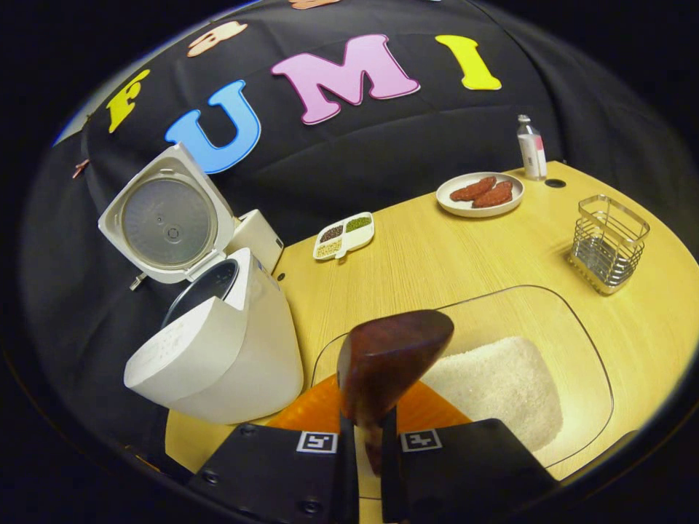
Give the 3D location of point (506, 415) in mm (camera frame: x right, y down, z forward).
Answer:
(128, 144, 119)

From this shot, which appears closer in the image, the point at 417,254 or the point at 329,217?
the point at 417,254

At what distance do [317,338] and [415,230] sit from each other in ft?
1.020

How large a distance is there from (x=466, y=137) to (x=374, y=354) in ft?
2.470

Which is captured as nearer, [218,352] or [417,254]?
[218,352]

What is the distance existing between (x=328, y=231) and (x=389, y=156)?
306 millimetres

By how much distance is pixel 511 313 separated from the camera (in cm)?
22.9

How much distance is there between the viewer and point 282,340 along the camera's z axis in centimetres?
28.0

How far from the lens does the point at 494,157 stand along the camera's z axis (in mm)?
576

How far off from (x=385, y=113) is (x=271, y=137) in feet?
1.084

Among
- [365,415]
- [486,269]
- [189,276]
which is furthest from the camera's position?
[189,276]

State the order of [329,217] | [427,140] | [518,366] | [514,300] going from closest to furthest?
[518,366]
[514,300]
[427,140]
[329,217]

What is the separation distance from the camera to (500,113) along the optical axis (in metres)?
0.473

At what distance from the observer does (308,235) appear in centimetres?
78.3

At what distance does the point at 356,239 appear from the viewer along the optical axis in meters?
0.523

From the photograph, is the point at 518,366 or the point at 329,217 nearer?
the point at 518,366

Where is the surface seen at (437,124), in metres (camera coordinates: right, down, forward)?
(0.247, -0.457, 0.533)

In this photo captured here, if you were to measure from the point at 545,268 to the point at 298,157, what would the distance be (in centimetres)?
66.7

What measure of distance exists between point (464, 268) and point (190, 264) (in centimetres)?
48.9

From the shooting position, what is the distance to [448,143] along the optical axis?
1.862 ft

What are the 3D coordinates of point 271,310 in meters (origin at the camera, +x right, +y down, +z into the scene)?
(-0.107, 0.075, 0.303)

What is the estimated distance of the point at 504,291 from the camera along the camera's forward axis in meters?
0.259

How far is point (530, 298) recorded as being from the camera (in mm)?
228
